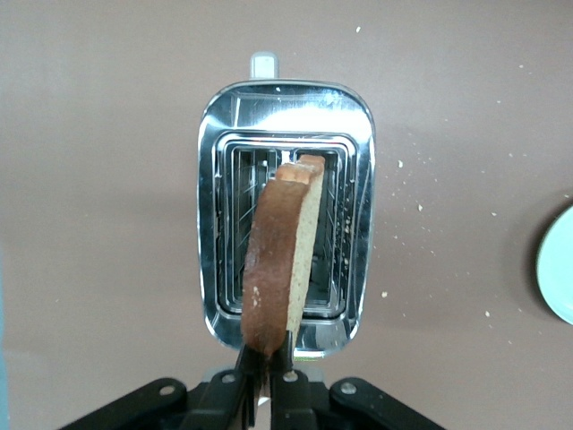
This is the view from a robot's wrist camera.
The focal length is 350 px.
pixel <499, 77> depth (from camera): 17.1 inches
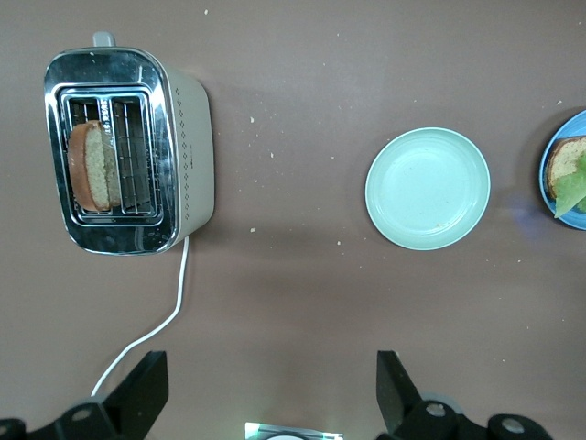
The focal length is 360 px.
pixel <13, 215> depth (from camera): 25.2 inches
